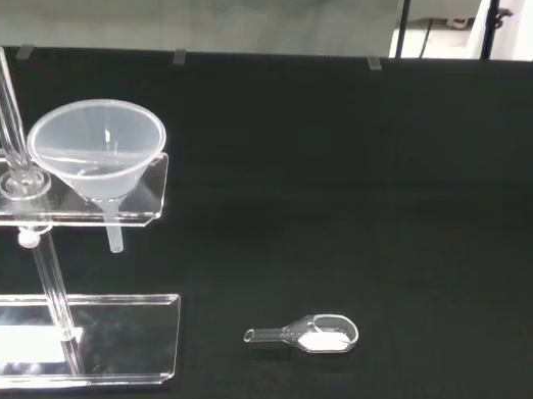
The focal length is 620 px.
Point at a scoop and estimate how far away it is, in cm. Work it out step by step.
Pixel: (308, 336)
Endpoints: (244, 334), (358, 334)
Span in pixels = 358 - 244 = 114 px
Real span: about 10.8 cm
Distance = focal length * real span / span in pixels = 620 * 10.8 / 114 = 58.7 cm
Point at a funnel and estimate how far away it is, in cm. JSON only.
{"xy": [99, 144], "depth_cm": 46.0}
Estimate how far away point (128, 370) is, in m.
0.552
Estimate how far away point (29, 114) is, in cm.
83.4
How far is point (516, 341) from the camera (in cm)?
60.9
